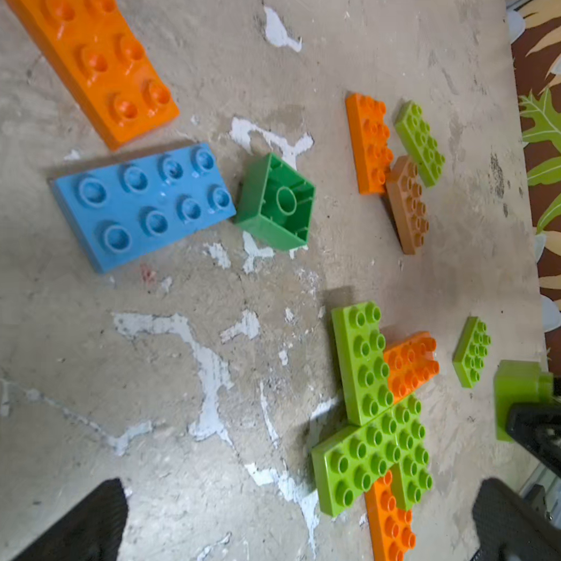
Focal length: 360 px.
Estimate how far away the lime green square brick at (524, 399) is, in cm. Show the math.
Actual span ≈ 2.8 cm
Edges: (494, 401), (554, 399)
Apparent span = √((554 - 494)² + (401 - 399)²) = 60 px
Distance from the camera = focal length × actual span / apparent span = 360 × 2.8 / 60 = 16.8 cm
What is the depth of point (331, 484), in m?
0.182
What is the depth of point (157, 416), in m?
0.143
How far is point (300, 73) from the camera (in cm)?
22.2
